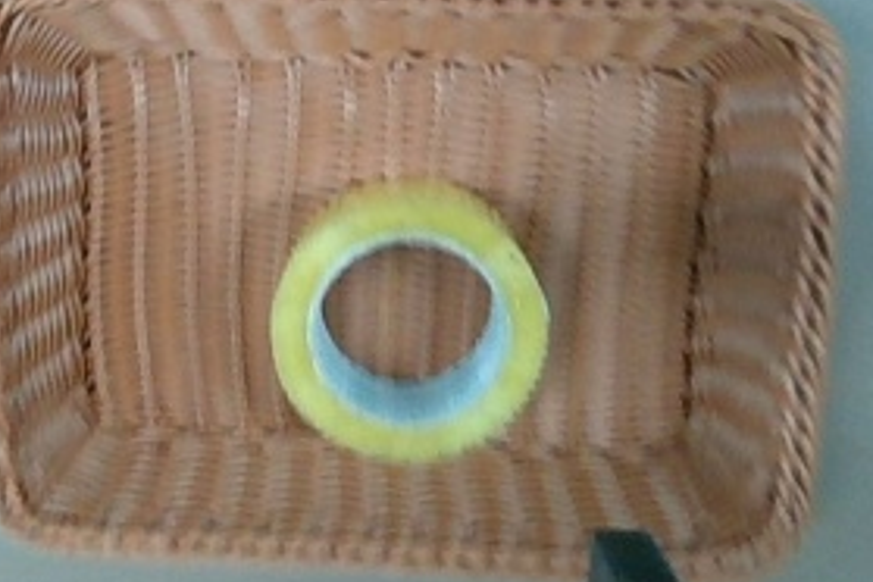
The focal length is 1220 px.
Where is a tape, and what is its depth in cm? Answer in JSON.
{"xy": [373, 414], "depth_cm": 51.1}
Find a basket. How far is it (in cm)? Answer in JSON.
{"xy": [164, 117], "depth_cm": 53.9}
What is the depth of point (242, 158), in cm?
54.1
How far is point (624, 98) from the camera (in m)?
0.530
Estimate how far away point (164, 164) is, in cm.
54.2
